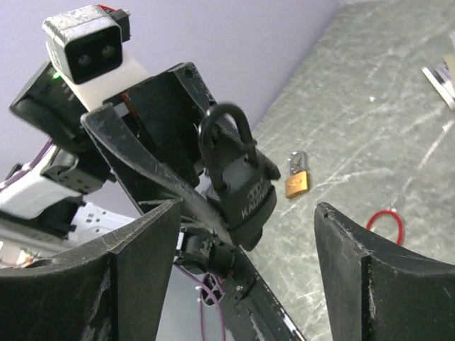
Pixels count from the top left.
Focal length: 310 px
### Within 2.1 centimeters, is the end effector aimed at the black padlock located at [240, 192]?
no

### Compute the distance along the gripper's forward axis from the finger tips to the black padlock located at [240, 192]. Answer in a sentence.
For the fingertips to be even with the black padlock located at [240, 192], the arm must advance 4 centimeters.

